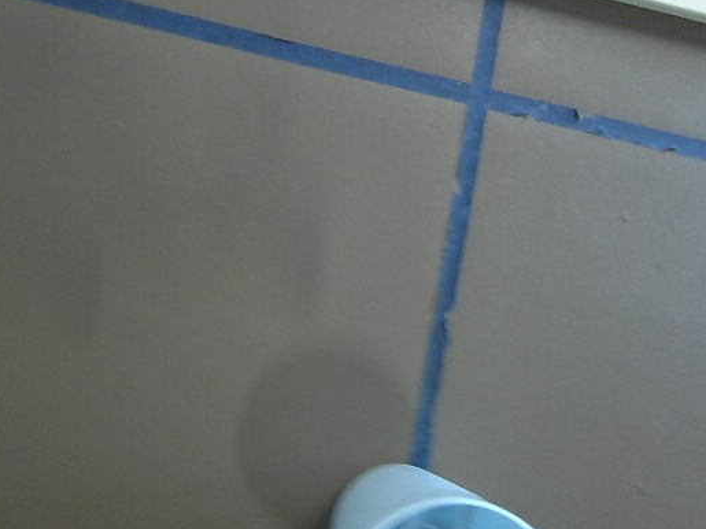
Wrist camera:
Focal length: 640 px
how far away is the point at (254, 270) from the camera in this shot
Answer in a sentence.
The estimated depth of the point at (254, 270) from the camera is 279 mm.
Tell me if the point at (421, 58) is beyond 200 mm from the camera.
Yes.
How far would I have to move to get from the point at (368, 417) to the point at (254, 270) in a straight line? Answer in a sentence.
Going straight from the point at (368, 417) to the point at (254, 270) covers 82 mm.
